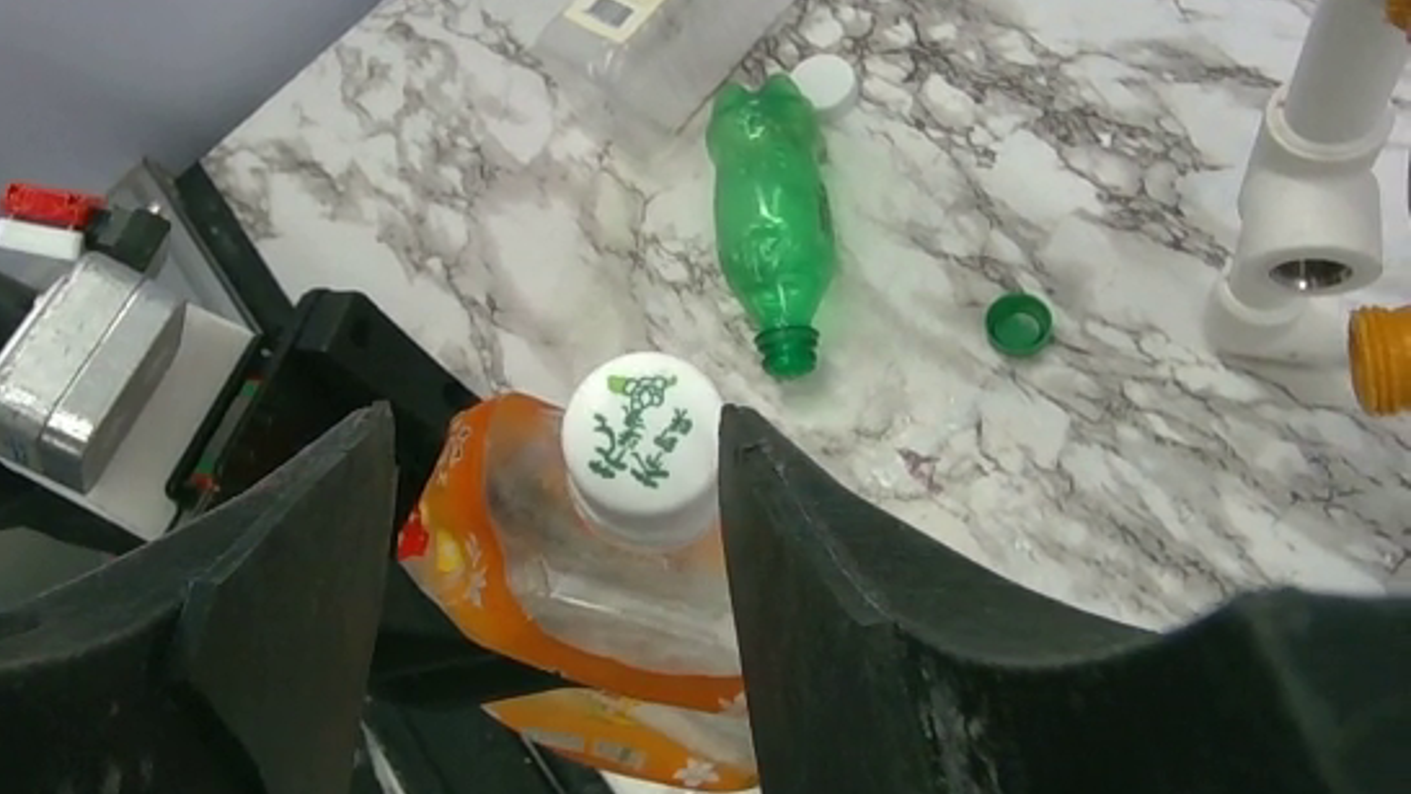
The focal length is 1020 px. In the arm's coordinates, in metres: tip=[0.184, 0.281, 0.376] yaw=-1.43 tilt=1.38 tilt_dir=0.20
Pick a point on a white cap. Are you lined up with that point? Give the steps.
White cap: pixel (644, 420)
Spot straight below the gripper: (603, 479)
Gap right in the image ≈ 0.007 m
Gap up in the image ≈ 0.010 m
Image right, in the arm's axes = (cos(yaw), sin(yaw)) = (cos(-1.43), sin(-1.43)) = (0.140, -0.990)
Image up, in the arm's axes = (-sin(yaw), cos(yaw)) = (0.990, 0.140)
Move = gap right × image right + gap up × image up = 0.007 × (0.140, -0.990) + 0.010 × (0.990, 0.140) = (0.011, -0.006) m
Goal = tip + move = (0.184, 0.281) + (0.011, -0.006) = (0.195, 0.275) m
Distance to move = √(0.011² + (-0.006)²) = 0.013 m
Lined up (within 0.02 m)? 0.013 < 0.02, so yes
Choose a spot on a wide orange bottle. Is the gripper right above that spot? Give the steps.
Wide orange bottle: pixel (564, 536)
Spot straight below the gripper: (603, 479)
Gap right in the image ≈ -0.022 m
Gap up in the image ≈ 0.003 m
Image right, in the arm's axes = (cos(yaw), sin(yaw)) = (cos(-1.43), sin(-1.43)) = (0.140, -0.990)
Image up, in the arm's axes = (-sin(yaw), cos(yaw)) = (0.990, 0.140)
Move = gap right × image right + gap up × image up = -0.022 × (0.140, -0.990) + 0.003 × (0.990, 0.140) = (0.000, 0.022) m
Goal = tip + move = (0.184, 0.281) + (0.000, 0.022) = (0.184, 0.303) m
Distance to move = √(0.000² + 0.022²) = 0.022 m
Lined up (within 0.02 m)? 0.022 ≥ 0.02, so no
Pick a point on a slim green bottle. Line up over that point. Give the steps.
Slim green bottle: pixel (776, 241)
Spot straight below the gripper: (603, 479)
Gap right in the image ≈ -0.003 m
Gap up in the image ≈ 0.212 m
Image right, in the arm's axes = (cos(yaw), sin(yaw)) = (cos(-1.43), sin(-1.43)) = (0.140, -0.990)
Image up, in the arm's axes = (-sin(yaw), cos(yaw)) = (0.990, 0.140)
Move = gap right × image right + gap up × image up = -0.003 × (0.140, -0.990) + 0.212 × (0.990, 0.140) = (0.209, 0.033) m
Goal = tip + move = (0.184, 0.281) + (0.209, 0.033) = (0.393, 0.314) m
Distance to move = √(0.209² + 0.033²) = 0.212 m
Lined up already (within 0.02 m)? 0.212 ≥ 0.02, so no
